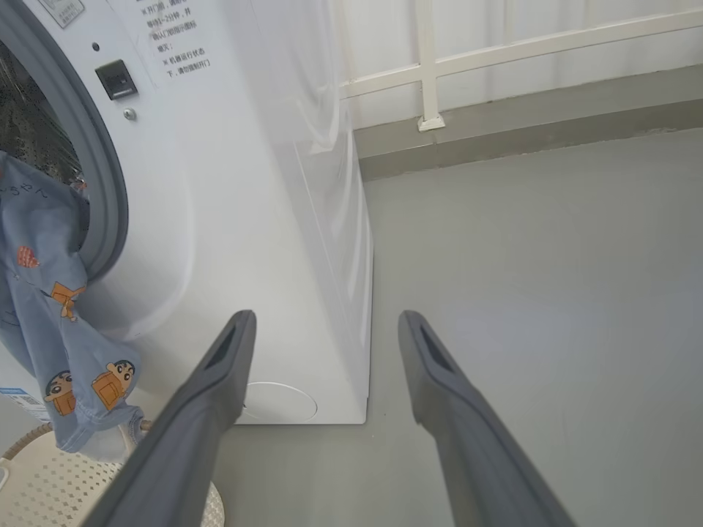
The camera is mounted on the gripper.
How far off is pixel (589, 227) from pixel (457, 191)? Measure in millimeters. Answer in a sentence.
The direct distance between pixel (457, 191) and pixel (589, 227) works out to 269 mm.

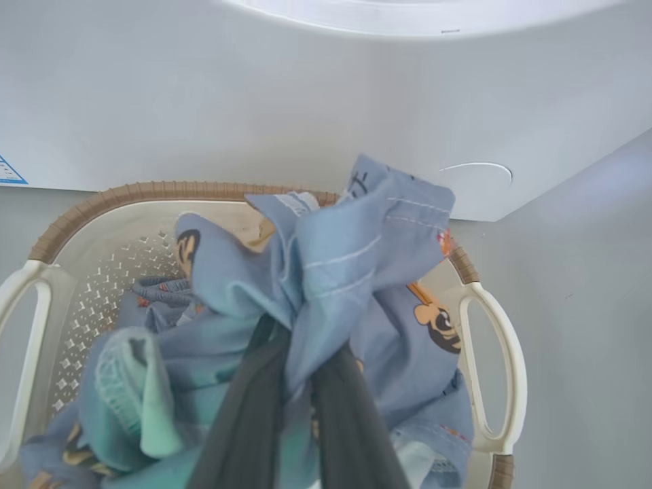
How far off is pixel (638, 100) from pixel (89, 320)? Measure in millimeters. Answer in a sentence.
The direct distance between pixel (89, 320) and pixel (638, 100) works out to 425 mm.

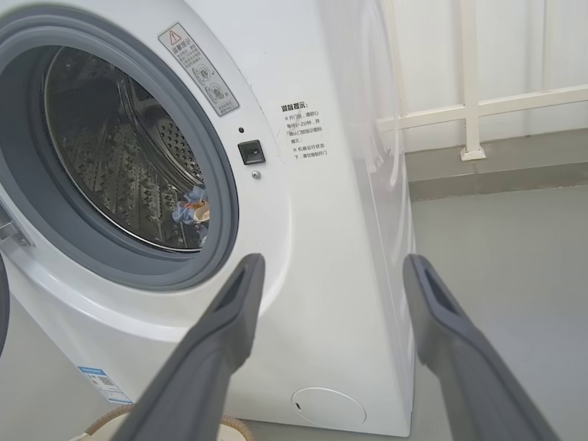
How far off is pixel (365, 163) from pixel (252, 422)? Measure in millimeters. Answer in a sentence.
The direct distance between pixel (252, 422) and pixel (365, 163) works out to 502 mm.

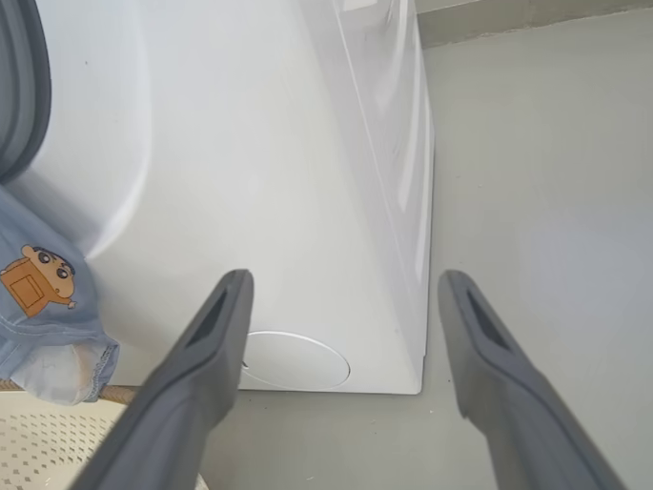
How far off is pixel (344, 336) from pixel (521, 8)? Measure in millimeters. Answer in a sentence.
The direct distance between pixel (521, 8) and pixel (344, 336) works out to 694 mm.

